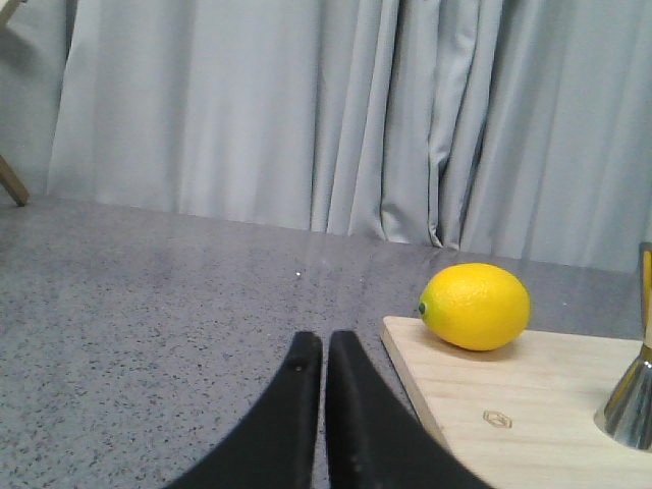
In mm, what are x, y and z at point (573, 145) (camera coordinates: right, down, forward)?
(381, -122, 784)

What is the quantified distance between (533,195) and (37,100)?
0.735m

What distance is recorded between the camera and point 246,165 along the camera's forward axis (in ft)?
2.431

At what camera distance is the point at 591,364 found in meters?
0.406

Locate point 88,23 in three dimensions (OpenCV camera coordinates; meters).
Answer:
(-0.311, -0.261, 0.661)

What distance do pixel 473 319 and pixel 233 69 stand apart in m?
0.523

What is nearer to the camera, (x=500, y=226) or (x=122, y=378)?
(x=122, y=378)

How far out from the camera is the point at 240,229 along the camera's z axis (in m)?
0.714

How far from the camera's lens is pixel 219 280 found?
1.672 feet

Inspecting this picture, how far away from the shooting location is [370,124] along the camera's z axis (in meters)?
0.715

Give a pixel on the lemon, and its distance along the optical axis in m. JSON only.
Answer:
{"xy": [476, 307], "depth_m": 0.364}

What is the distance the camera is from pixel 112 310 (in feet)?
1.353

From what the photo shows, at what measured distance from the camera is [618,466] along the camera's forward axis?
0.916ft

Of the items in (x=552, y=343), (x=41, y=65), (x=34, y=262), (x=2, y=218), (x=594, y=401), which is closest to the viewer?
(x=594, y=401)

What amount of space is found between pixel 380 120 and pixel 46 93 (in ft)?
1.504

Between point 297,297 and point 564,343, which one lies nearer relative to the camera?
point 564,343

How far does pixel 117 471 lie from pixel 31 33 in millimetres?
627

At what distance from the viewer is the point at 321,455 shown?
10.6 centimetres
